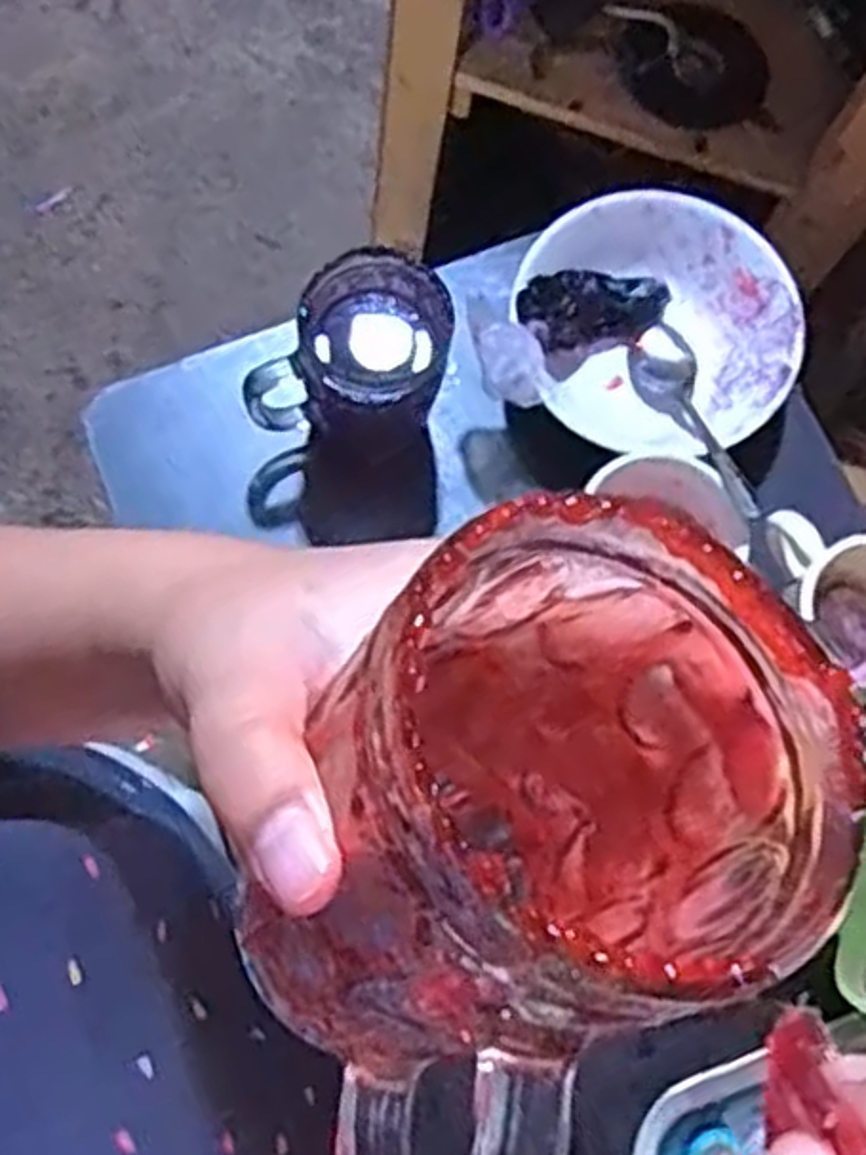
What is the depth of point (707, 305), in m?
0.638
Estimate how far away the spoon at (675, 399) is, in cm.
63.4
